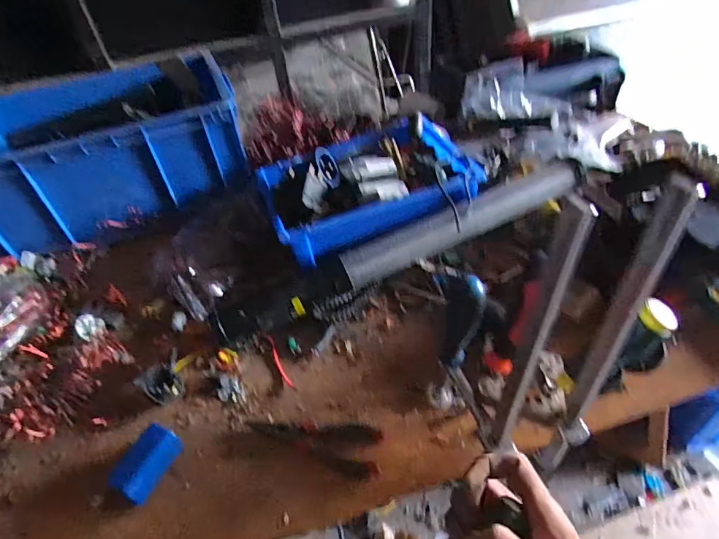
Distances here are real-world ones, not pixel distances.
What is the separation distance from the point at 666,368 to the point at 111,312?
0.72 meters

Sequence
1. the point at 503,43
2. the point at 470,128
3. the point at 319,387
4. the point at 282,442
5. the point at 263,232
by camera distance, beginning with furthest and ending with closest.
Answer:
the point at 503,43 > the point at 470,128 > the point at 263,232 > the point at 319,387 > the point at 282,442

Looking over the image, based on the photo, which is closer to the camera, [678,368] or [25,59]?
[678,368]

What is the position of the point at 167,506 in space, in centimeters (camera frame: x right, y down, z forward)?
(-19.5, 24.1, 43.0)

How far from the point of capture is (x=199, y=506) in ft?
1.41

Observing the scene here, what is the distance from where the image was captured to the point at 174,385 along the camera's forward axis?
51.2cm

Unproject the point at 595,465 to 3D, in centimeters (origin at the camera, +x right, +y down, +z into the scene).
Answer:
(59.3, 49.5, 110.2)

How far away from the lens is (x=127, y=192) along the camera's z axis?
2.316 feet

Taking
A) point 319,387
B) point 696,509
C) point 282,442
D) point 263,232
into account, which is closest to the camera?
point 282,442

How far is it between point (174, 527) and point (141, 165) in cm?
53.6

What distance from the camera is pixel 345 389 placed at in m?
0.51

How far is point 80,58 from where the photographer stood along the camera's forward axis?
912mm

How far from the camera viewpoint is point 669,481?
1090mm

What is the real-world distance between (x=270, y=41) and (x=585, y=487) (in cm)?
131.6

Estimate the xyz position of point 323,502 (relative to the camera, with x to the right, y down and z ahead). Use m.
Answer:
(-0.037, 0.232, 0.428)

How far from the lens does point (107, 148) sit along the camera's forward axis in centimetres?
66.1

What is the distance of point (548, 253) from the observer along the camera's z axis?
2.154ft

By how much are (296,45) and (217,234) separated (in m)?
0.82

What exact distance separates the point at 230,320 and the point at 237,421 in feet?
0.53

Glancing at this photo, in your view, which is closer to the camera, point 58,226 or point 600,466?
point 58,226

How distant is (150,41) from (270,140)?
42.4cm

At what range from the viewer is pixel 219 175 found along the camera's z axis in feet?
2.48

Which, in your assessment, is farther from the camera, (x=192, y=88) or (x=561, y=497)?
(x=561, y=497)
